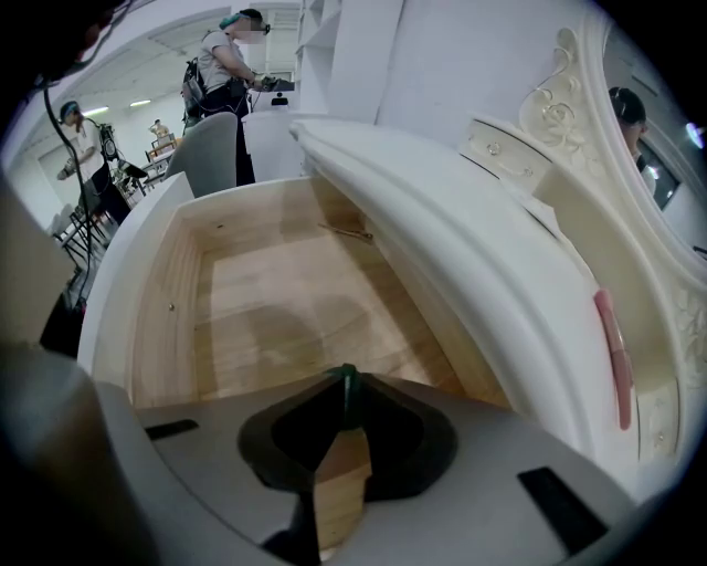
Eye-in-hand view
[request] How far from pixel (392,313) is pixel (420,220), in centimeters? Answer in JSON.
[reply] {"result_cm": 13.4}
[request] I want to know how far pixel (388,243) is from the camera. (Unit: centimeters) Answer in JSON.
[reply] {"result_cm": 21.5}
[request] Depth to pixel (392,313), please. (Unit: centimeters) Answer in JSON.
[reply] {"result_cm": 18.2}
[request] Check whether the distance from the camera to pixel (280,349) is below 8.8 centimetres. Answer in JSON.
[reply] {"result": false}
